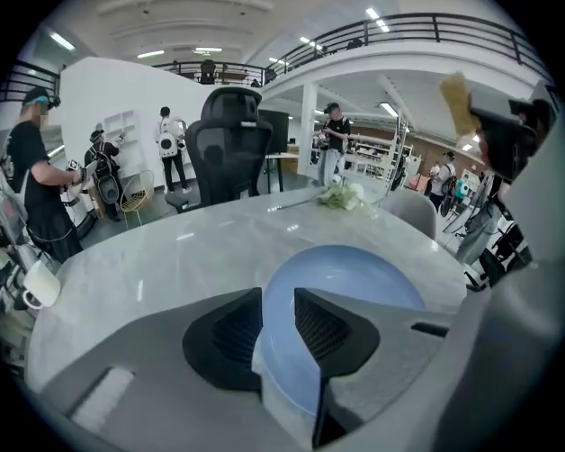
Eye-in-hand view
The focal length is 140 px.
1. Between the surface at [296, 169] and the surface at [219, 192], what's the distance?
1. 664 centimetres
2. 349 centimetres
3. 184 centimetres
4. 1264 centimetres
2.
2. Camera-wise, the surface at [185, 293] or the surface at [296, 128], which is closer?
1. the surface at [185, 293]
2. the surface at [296, 128]
1.
3. What distance separates the surface at [219, 192] from the camera?
1. 18 centimetres
2. 10 centimetres
3. 66 centimetres
4. 35 centimetres
3.
4. Estimate, in the real 3D scene, the distance from the surface at [219, 292] to the surface at [311, 97].
1. 383 centimetres
2. 230 centimetres
3. 139 centimetres
4. 83 centimetres
1.
5. Which one's further back, the surface at [296, 169] or the surface at [311, 97]?
1. the surface at [296, 169]
2. the surface at [311, 97]
1.
6. I want to know how far the surface at [219, 292] is from the camera.
1. 88 centimetres
2. 19 centimetres
3. 41 centimetres
2.
7. the depth at the surface at [397, 281]?
1. 18 centimetres
2. 39 centimetres
1.
